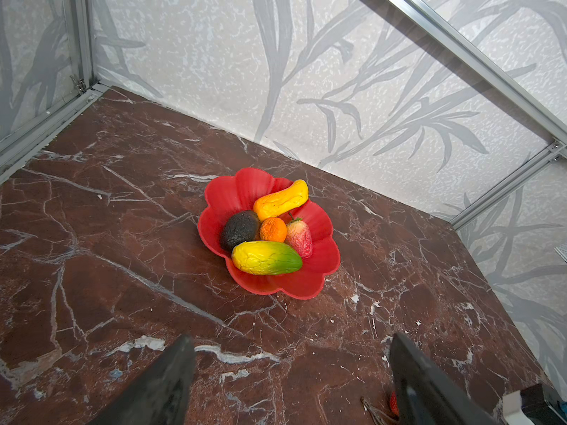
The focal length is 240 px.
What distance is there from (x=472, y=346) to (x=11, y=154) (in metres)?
0.906

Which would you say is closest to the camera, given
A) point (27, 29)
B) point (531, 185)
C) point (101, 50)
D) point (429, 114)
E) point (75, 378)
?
point (75, 378)

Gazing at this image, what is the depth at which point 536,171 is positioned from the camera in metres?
0.722

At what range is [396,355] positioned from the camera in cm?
8.7

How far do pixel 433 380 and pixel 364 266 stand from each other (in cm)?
47.9

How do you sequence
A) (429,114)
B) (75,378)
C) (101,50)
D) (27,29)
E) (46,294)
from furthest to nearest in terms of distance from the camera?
(429,114)
(101,50)
(27,29)
(46,294)
(75,378)

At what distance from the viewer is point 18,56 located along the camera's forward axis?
39.4 cm

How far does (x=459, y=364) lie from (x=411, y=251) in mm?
257

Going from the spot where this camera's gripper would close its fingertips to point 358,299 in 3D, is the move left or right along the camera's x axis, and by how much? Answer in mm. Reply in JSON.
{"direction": "right", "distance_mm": 142}

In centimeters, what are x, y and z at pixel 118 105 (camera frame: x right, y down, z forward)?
(-33.5, -20.4, 49.8)

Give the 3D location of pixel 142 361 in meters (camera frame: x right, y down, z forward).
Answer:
(-0.154, 0.153, 0.268)

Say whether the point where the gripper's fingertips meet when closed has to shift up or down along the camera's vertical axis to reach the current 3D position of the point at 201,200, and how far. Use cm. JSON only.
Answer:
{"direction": "up", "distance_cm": 7.1}

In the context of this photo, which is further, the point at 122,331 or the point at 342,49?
the point at 342,49

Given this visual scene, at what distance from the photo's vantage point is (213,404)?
270mm

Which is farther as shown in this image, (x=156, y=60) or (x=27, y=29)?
(x=156, y=60)

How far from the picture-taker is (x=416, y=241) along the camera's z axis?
0.688m

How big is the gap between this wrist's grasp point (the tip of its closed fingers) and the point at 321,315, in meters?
0.331

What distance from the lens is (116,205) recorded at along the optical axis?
0.366 meters

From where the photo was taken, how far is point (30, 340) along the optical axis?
0.244 meters

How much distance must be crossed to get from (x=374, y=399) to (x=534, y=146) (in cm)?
86.0

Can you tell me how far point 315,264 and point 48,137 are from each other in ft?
1.538

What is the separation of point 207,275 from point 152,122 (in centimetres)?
34.7

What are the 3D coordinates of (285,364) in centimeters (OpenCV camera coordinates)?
(0.3, 19.5, 32.7)

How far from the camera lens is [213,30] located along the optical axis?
19.79 inches

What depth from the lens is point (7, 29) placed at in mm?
366

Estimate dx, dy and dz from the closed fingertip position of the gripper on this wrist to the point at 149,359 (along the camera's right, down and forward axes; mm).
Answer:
(-152, 102, 177)

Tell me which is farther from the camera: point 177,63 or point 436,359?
point 177,63
